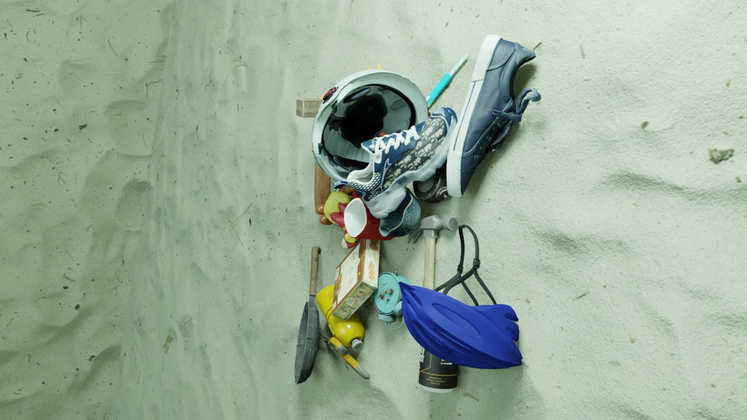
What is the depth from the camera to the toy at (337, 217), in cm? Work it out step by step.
Edges: (336, 190), (346, 248)
True size across the view ~ 13.8 cm
Size in the image = sqrt((346 - 336)**2 + (248 - 190)**2) = 59 px
Focal length ~ 540 px
Depth = focal length * true size / size in the image = 540 * 13.8 / 59 = 126.3 cm
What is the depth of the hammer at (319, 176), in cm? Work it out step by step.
Edges: (304, 98), (316, 209)
True size across the view ~ 28.2 cm
Size in the image = sqrt((316 - 304)**2 + (209 - 98)**2) = 112 px
Depth = focal length * true size / size in the image = 540 * 28.2 / 112 = 136.0 cm
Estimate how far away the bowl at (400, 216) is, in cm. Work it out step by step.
Edges: (416, 198), (383, 236)
True size across the view ~ 10.3 cm
Size in the image = sqrt((416 - 383)**2 + (236 - 198)**2) = 50 px
Depth = focal length * true size / size in the image = 540 * 10.3 / 50 = 111.2 cm
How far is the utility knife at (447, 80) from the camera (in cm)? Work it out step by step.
Edges: (465, 53), (426, 104)
True size across the view ~ 13.3 cm
Size in the image = sqrt((465 - 426)**2 + (104 - 53)**2) = 64 px
Depth = focal length * true size / size in the image = 540 * 13.3 / 64 = 112.2 cm
